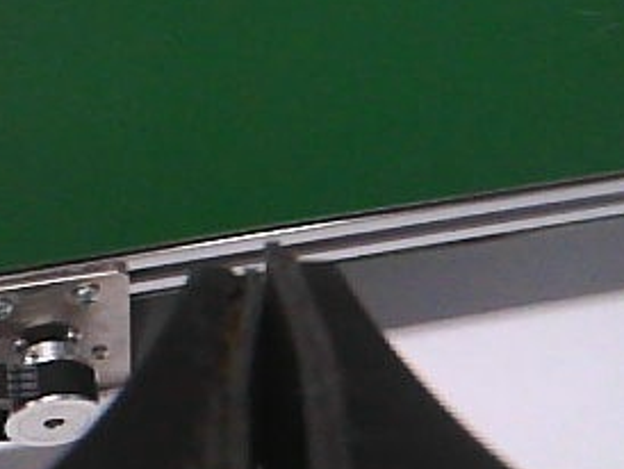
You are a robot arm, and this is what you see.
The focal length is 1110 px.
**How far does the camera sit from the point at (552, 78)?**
36.6 centimeters

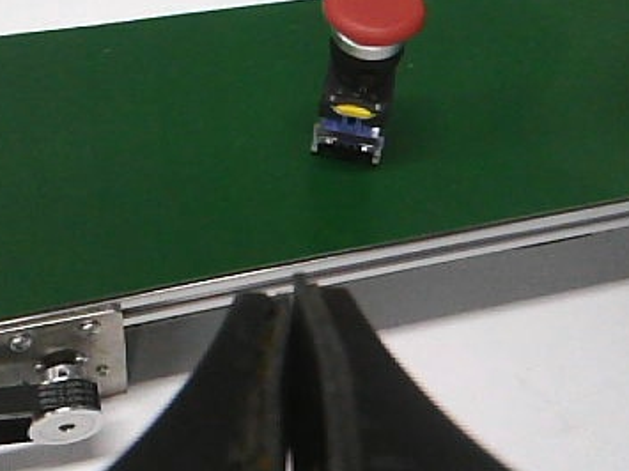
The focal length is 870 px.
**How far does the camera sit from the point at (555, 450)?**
37.5 centimeters

